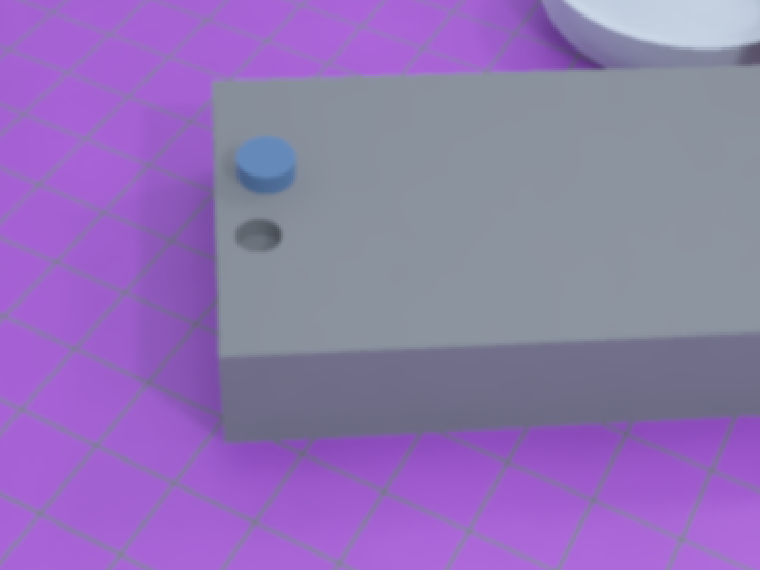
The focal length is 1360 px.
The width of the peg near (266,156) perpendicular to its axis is 0.7 inches.
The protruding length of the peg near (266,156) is 0.3 inches.
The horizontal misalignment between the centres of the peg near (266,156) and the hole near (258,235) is 1.0 inches.
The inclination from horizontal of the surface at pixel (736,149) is 0 deg.
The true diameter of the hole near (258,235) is 0.5 inches.
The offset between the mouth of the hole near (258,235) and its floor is 0.3 inches.
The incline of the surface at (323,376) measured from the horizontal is 90 deg.
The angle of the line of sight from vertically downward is 43 deg.
